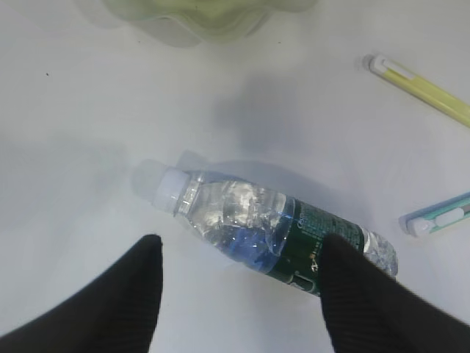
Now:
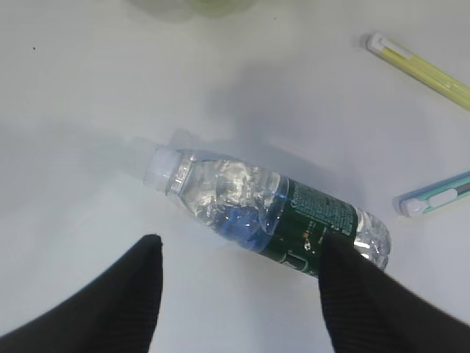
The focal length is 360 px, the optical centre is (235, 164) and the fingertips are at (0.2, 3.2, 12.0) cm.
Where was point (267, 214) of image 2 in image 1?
[273, 235]
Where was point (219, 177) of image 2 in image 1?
[227, 198]
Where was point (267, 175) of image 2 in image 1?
[273, 196]
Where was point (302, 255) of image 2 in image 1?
[310, 276]
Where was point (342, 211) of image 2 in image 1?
[348, 231]
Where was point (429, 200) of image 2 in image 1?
[435, 219]
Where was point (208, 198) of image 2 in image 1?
[216, 218]
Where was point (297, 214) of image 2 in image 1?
[303, 235]
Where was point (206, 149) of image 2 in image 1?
[214, 170]
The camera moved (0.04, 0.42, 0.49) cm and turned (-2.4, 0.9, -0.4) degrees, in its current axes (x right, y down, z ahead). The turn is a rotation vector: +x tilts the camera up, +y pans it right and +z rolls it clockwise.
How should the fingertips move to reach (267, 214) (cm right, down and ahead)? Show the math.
Match in image 1: (273, 235)
Lens distortion: small
With the camera's turn undone = (273, 235) rotated by (2.4, -0.9, 0.4) degrees = (267, 220)
Parallax in y = 220 − 214 = 6 px, too small to triangulate
Depth by eye ≈ 24.4 cm
Right of the camera = (x − centre x) × depth / focal length = (267 − 235) × 24.4 / 360 = 2.2 cm
Down from the camera = (y − centre y) × depth / focal length = (214 − 164) × 24.4 / 360 = 3.4 cm
From the fingertips = (right, down, depth) − fingertips = (2.2, 3.4, 24.4) − (0.2, 3.2, 12.0) = (2.0, 0.2, 12.4) cm
Between the fingers? no
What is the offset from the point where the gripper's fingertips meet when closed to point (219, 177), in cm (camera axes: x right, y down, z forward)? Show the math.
Match in image 1: (227, 198)
Lens distortion: small
With the camera's turn undone = (227, 198) rotated by (2.4, -0.9, 0.4) degrees = (221, 183)
Parallax in y = 183 − 177 = 6 px, too small to triangulate
Depth by eye ≈ 25.2 cm
Right of the camera = (x − centre x) × depth / focal length = (219 − 235) × 25.2 / 360 = -1.1 cm
Down from the camera = (y − centre y) × depth / focal length = (177 − 164) × 25.2 / 360 = 0.9 cm
From the fingertips = (right, down, depth) − fingertips = (-1.1, 0.9, 25.2) − (0.2, 3.2, 12.0) = (-1.3, -2.3, 13.2) cm
Between the fingers? no
